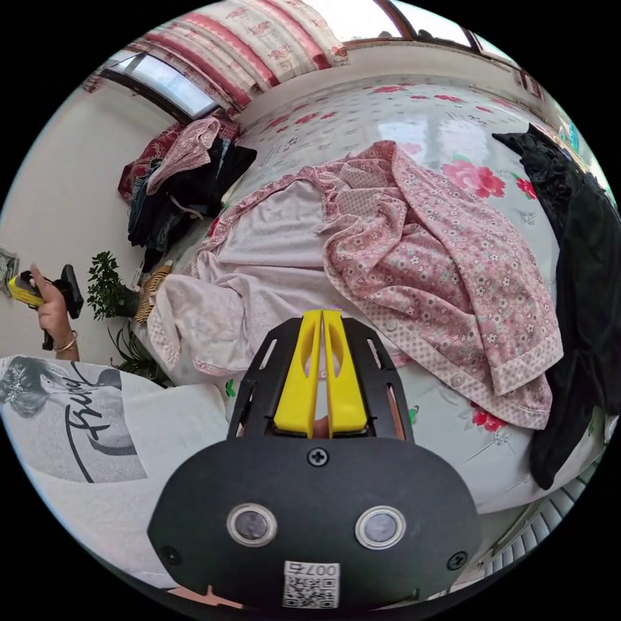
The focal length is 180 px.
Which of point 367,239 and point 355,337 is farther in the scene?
point 367,239

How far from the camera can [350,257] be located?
200 millimetres

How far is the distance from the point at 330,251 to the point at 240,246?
0.854ft

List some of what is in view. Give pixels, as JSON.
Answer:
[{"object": "small white sticker", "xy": [310, 583]}]

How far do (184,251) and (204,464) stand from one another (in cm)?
80.0

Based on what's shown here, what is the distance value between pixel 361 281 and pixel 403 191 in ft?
0.511

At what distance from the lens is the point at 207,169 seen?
432 mm

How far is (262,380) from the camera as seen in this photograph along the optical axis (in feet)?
0.241

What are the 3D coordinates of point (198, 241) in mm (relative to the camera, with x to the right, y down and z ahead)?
(-402, -270, 559)

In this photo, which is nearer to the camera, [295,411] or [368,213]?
[295,411]

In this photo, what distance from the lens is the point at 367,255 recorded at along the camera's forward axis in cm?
19.4

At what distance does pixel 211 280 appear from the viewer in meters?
0.416

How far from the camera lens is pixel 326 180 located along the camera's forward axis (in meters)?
0.304

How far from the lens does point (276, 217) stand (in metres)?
0.355

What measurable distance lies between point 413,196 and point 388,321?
7.10 inches

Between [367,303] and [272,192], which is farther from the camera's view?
[272,192]

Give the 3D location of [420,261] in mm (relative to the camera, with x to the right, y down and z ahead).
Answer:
(125, -61, 176)

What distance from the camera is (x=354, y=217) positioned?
0.690 ft
